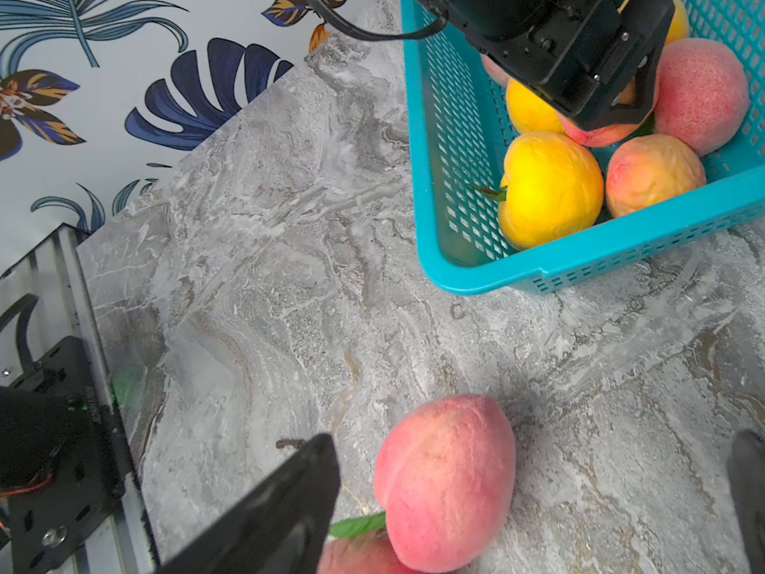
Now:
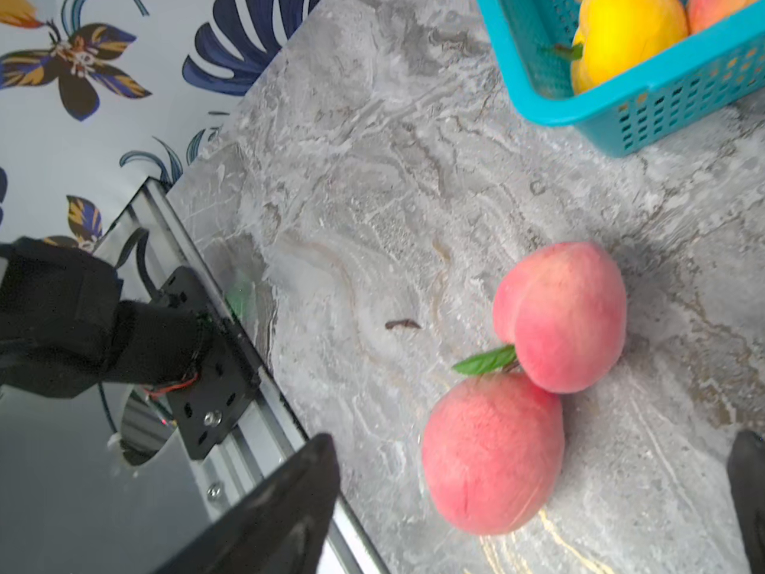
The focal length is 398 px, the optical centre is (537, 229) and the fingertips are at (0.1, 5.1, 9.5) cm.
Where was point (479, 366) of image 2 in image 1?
[351, 529]
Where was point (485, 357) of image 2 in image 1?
[358, 520]
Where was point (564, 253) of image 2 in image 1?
[453, 415]
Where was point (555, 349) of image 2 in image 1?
[423, 532]
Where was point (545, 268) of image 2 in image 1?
[430, 431]
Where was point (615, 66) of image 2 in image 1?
[534, 219]
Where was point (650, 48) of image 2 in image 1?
[566, 203]
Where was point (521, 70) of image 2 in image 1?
[433, 230]
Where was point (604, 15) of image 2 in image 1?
[524, 169]
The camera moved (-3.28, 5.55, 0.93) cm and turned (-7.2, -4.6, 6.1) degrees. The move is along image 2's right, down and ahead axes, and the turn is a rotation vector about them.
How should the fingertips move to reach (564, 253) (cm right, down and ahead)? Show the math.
Same point in image 1: (453, 415)
Lens distortion: small, but non-square pixels can throw off triangulation
Estimated depth ≈ 21.0 cm
Right of the camera = (x - centre x) * depth / focal length = (564 - 537) * 21.0 / 398 = 1.4 cm
Down from the camera = (y - centre y) * depth / focal length = (253 - 229) * 21.0 / 398 = 1.3 cm
Offset = (right, down, depth) - fingertips = (1.4, 1.3, 21.0) - (0.1, 5.1, 9.5) = (1.3, -3.8, 11.5) cm
Is that point where the fingertips would close? no
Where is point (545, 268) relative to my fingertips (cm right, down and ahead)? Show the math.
Same point in image 1: (430, 431)
Lens distortion: small, but non-square pixels can throw off triangulation
Estimated depth ≈ 20.2 cm
Right of the camera ≈ 0.4 cm
Down from the camera ≈ 1.8 cm
Offset = (right, down, depth) - fingertips = (0.4, 1.8, 20.2) - (0.1, 5.1, 9.5) = (0.3, -3.3, 10.7) cm
Is that point where the fingertips would close? no
